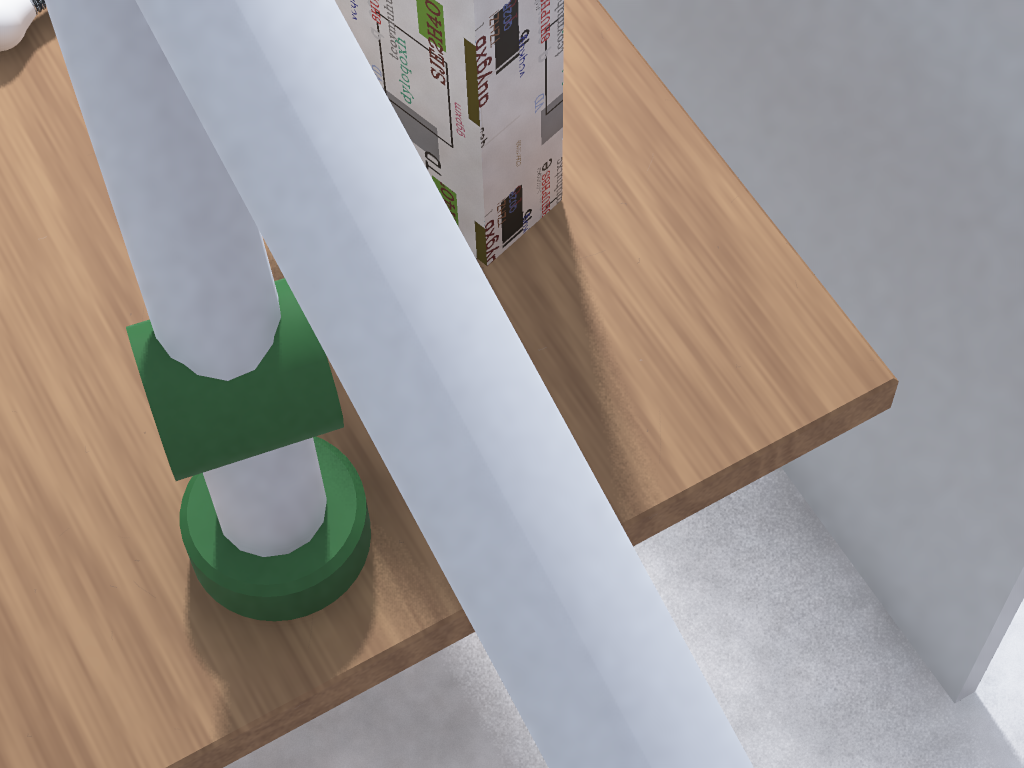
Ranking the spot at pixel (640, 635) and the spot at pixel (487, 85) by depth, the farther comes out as the spot at pixel (487, 85).
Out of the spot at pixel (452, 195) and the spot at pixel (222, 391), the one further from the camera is the spot at pixel (452, 195).
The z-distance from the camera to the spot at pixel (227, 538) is 0.859 metres.
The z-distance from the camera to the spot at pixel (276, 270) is 0.973 metres.
